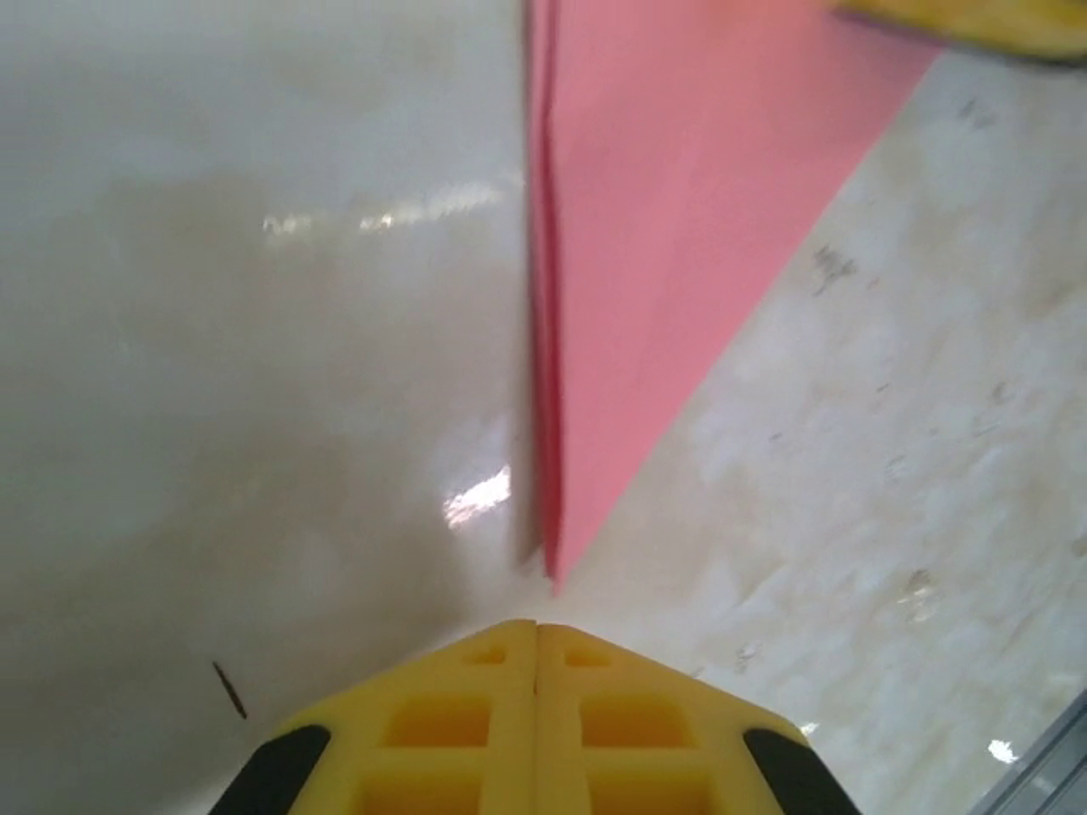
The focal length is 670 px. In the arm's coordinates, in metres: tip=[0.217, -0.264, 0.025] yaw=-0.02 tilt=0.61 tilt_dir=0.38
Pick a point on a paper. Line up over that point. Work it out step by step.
Paper: at (663, 221)
Going straight down, the gripper lands at: (488, 611)
Offset right in the image ~ 0.031 m
Offset up in the image ~ 0.061 m
Image right, in the arm's axes = (cos(yaw), sin(yaw)) = (cos(-0.02), sin(-0.02)) = (1.000, -0.020)
Image up, in the arm's axes = (-sin(yaw), cos(yaw)) = (0.020, 1.000)
Move = offset right * image right + offset up * image up = 0.031 * (1.000, -0.020) + 0.061 * (0.020, 1.000) = (0.032, 0.060) m
Target = tip + move = (0.217, -0.264) + (0.032, 0.060) = (0.249, -0.204) m
Distance to move = sqrt(0.032**2 + 0.060**2) = 0.068 m
Lined up to begin with (within 0.02 m)? 0.068 >= 0.02, so no
